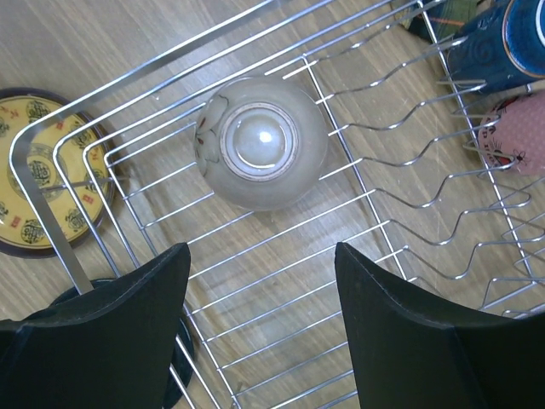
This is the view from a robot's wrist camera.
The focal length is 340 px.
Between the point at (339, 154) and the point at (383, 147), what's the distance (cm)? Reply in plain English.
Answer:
distance from the point at (339, 154) to the point at (383, 147) is roughly 4.3 cm
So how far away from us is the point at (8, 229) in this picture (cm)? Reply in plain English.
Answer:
The depth at the point at (8, 229) is 31.1 cm.
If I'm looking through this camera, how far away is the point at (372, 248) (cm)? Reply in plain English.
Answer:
The depth at the point at (372, 248) is 32.9 cm.
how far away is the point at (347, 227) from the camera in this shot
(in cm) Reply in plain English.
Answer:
The depth at the point at (347, 227) is 32.6 cm.
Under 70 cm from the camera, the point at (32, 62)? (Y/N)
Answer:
Y
